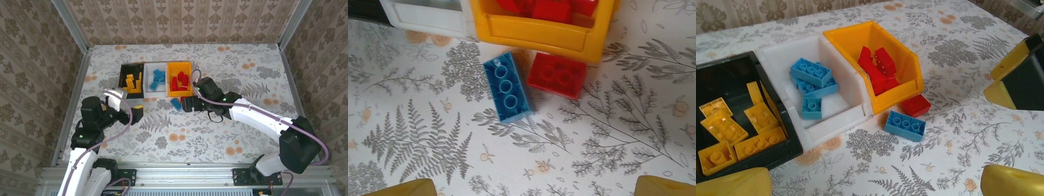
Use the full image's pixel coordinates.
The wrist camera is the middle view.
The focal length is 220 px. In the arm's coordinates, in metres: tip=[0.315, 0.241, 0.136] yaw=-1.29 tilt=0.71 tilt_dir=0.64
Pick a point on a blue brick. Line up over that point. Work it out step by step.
Blue brick: at (508, 86)
Where the gripper would land: (572, 167)
Offset right in the image: about -0.055 m
Offset up in the image: about 0.078 m
Image right, in the arm's axes = (cos(yaw), sin(yaw)) = (cos(-1.29), sin(-1.29)) = (0.277, -0.961)
Image up, in the arm's axes = (-sin(yaw), cos(yaw)) = (0.961, 0.277)
Move = offset right * image right + offset up * image up = -0.055 * (0.277, -0.961) + 0.078 * (0.961, 0.277) = (0.060, 0.074) m
Goal = tip + move = (0.315, 0.241) + (0.060, 0.074) = (0.375, 0.315) m
Length of the move = sqrt(0.060^2 + 0.074^2) = 0.095 m
Lined up before moving (within 0.02 m)? 0.095 >= 0.02, so no
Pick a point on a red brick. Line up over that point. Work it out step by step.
Red brick: at (556, 75)
Where the gripper would land: (572, 167)
Offset right in the image: about -0.006 m
Offset up in the image: about 0.083 m
Image right, in the arm's axes = (cos(yaw), sin(yaw)) = (cos(-1.29), sin(-1.29)) = (0.277, -0.961)
Image up, in the arm's axes = (-sin(yaw), cos(yaw)) = (0.961, 0.277)
Move = offset right * image right + offset up * image up = -0.006 * (0.277, -0.961) + 0.083 * (0.961, 0.277) = (0.078, 0.029) m
Goal = tip + move = (0.315, 0.241) + (0.078, 0.029) = (0.393, 0.270) m
Length of the move = sqrt(0.078^2 + 0.029^2) = 0.083 m
Lined up before moving (within 0.02 m)? 0.083 >= 0.02, so no
